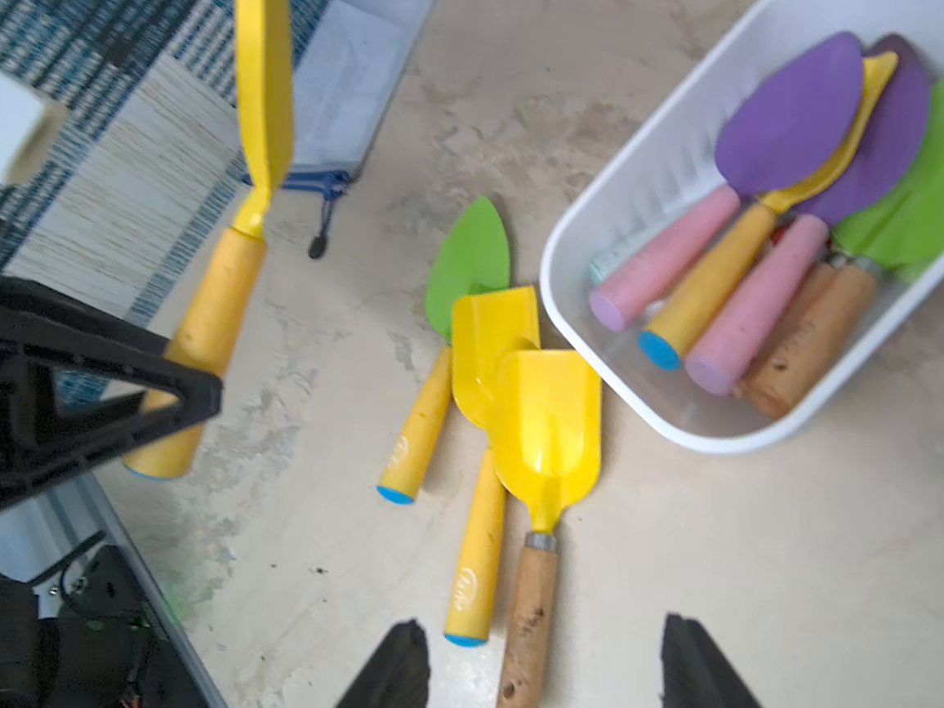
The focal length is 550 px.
<question>Is the wooden handle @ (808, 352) positioned on the right or on the left of the yellow floor shovel @ (546, 382), as seen in the image?</question>
<answer>right</answer>
<question>If the robot picked up the purple shovel @ (786, 127), would it need to carry it left or right to reach the yellow floor shovel @ (546, 382)?</question>
<answer>left</answer>
<question>Which vertical direction in the image should the gripper move in to avoid contact with the purple shovel @ (786, 127)?</question>
<answer>down</answer>
<question>Which way, up or down in the image, would the purple shovel @ (786, 127) have to slide to end up at the wooden handle?</question>
<answer>down</answer>
